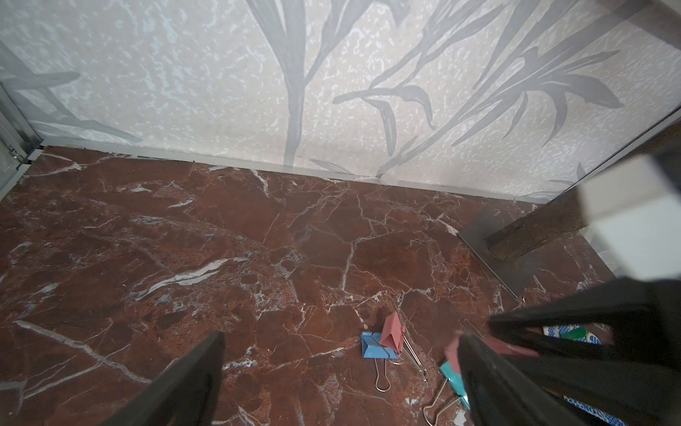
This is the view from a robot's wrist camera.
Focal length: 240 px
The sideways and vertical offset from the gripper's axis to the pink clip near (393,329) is 6.8cm to the right and 16.8cm down.
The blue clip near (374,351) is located 23.5cm from the end effector's fingertips.
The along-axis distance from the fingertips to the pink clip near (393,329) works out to 14.1cm.
